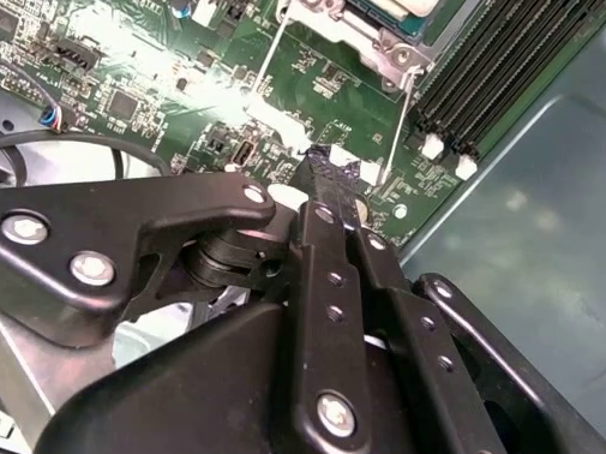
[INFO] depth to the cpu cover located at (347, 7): 196 mm.
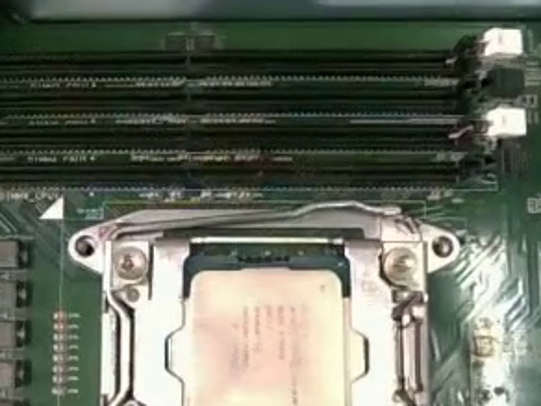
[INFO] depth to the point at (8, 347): 178 mm.
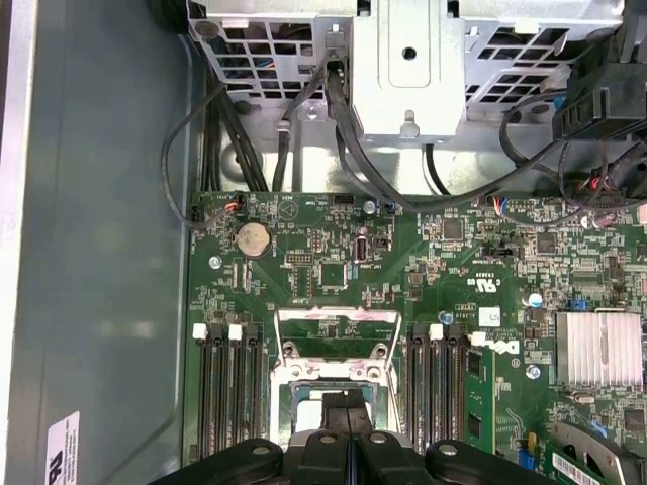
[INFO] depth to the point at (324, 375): 237 mm.
